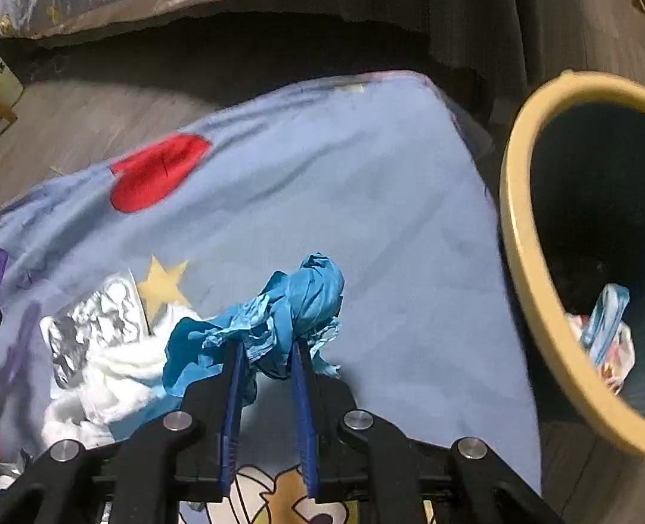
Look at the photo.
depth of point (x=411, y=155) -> 223 millimeters
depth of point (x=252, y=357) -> 122 millimeters
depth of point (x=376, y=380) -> 178 millimeters
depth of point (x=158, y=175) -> 257 millimeters
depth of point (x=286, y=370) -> 124 millimeters
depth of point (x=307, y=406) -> 85 millimeters
